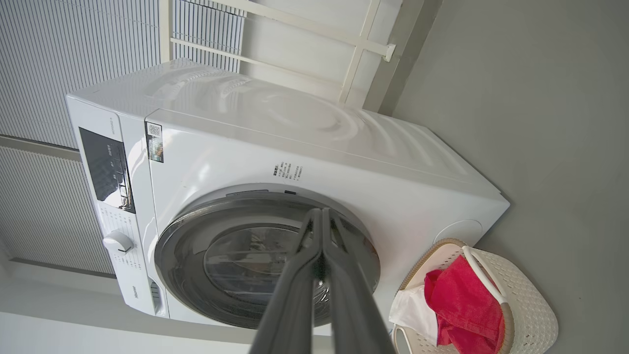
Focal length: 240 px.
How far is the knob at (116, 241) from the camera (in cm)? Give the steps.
Real size ~ 5.0 cm
Endpoints: (108, 234), (126, 251)
Size in pixels = sqrt((126 - 108)**2 + (251 - 234)**2) = 25 px
Depth = focal length * real size / size in pixels = 240 * 5.0 / 25 = 48.0 cm
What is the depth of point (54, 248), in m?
1.89
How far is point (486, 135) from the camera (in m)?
0.61
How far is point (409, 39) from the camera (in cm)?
101.6
